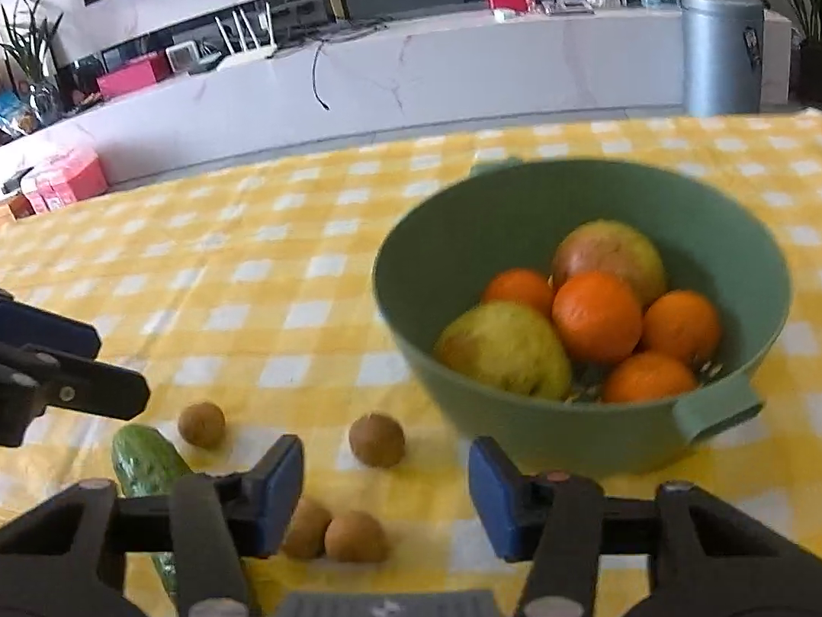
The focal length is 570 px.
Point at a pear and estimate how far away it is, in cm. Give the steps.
Position in the image: (503, 345)
Edge pixels: (448, 326), (571, 366)
Span in pixels = √((571 − 448)² + (366 − 326)²) = 129 px
True span ≈ 5.8 cm
Distance = focal length × true span / span in pixels = 570 × 5.8 / 129 = 25.6 cm
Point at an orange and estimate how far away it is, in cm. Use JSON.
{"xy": [596, 310], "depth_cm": 24.3}
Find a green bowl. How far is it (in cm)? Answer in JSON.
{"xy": [495, 220], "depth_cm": 32.4}
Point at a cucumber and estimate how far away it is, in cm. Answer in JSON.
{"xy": [148, 465], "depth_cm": 25.2}
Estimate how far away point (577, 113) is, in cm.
160.5
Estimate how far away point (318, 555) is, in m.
0.238
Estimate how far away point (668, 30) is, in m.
1.399
